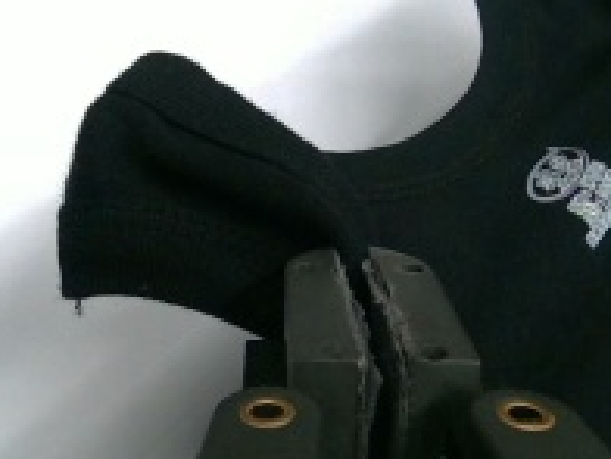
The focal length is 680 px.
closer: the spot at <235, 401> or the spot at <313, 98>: the spot at <235, 401>
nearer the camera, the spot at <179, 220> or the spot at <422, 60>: the spot at <179, 220>
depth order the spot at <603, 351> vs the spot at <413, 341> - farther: the spot at <603, 351>
